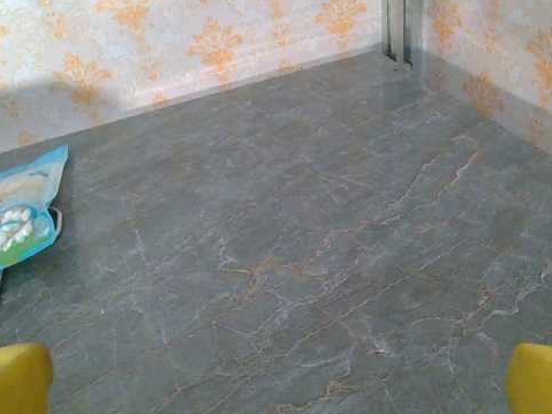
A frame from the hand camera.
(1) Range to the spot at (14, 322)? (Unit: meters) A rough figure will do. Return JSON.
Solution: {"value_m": 0.25}
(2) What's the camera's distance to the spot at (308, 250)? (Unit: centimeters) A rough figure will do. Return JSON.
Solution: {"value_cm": 26}
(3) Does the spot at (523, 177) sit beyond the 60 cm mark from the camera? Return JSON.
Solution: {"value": false}
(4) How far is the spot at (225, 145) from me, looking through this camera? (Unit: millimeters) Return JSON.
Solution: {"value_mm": 371}
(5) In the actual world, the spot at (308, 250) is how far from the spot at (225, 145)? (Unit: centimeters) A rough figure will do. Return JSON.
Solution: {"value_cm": 15}
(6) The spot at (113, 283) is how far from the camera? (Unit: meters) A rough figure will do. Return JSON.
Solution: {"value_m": 0.26}
